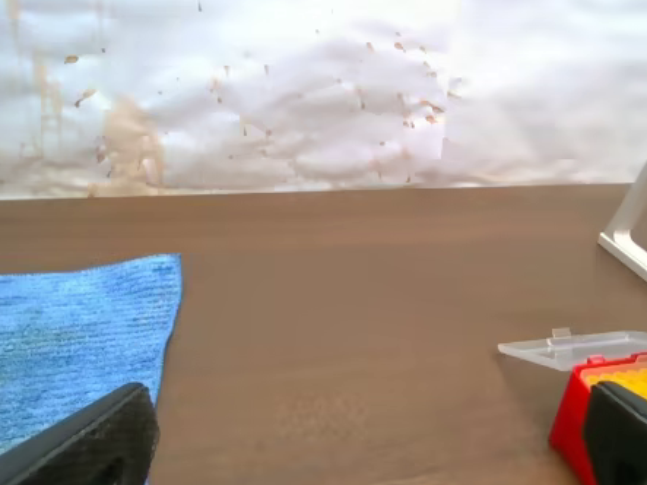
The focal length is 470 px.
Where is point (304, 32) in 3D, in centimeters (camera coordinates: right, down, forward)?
(-2.1, -24.2, 54.6)

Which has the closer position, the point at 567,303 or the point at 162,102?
the point at 567,303

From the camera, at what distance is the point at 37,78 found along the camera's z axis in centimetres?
52.9

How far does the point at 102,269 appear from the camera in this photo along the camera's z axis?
445 millimetres

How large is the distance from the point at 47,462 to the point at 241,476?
225 millimetres

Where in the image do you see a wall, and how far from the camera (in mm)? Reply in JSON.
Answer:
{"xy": [338, 73], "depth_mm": 570}

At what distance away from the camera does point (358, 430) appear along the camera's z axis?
0.992ft

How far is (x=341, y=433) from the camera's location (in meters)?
0.30

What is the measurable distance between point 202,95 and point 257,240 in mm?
189

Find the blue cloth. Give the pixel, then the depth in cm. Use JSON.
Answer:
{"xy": [19, 360], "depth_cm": 34.7}

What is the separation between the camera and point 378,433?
0.30m

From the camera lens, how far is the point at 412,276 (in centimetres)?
45.8

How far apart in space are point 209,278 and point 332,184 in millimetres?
245

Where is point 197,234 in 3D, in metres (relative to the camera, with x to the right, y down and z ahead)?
(-0.134, -0.009, 0.520)

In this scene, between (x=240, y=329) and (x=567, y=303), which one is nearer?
(x=240, y=329)

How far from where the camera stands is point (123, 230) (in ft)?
1.73

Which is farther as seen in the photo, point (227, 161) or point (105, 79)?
point (227, 161)

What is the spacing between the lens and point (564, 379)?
341 millimetres

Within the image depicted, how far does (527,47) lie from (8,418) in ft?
2.12
